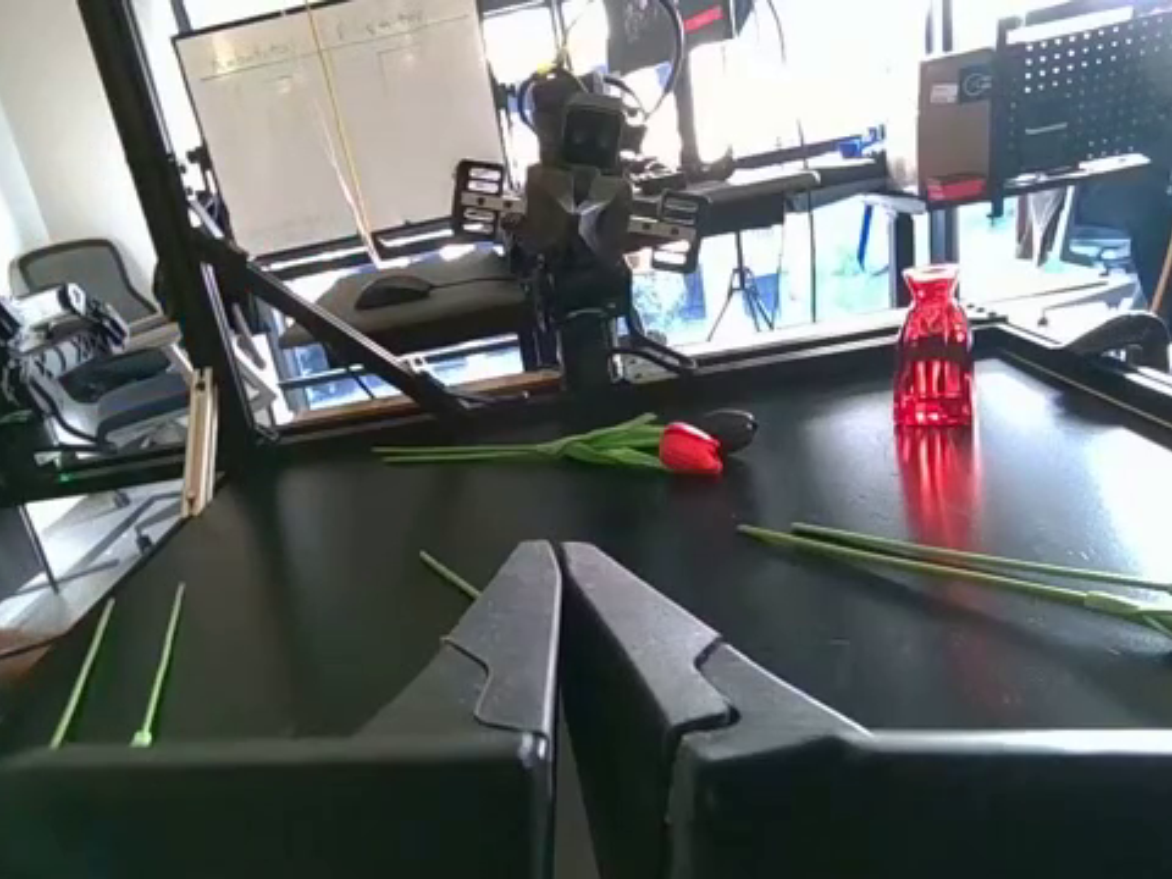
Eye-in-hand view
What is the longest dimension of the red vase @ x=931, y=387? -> 11.4cm
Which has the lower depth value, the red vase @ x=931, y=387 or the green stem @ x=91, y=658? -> the green stem
